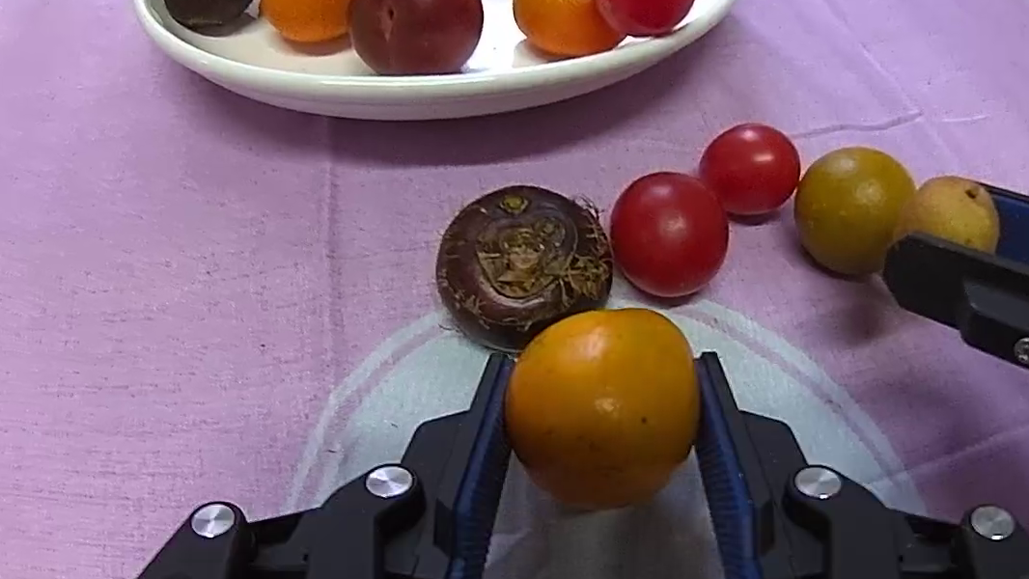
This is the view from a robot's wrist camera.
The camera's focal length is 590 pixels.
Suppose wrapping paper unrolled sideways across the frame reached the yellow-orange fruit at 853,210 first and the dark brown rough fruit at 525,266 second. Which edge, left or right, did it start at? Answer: Right.
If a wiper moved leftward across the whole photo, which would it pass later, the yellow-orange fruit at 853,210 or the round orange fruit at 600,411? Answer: The round orange fruit.
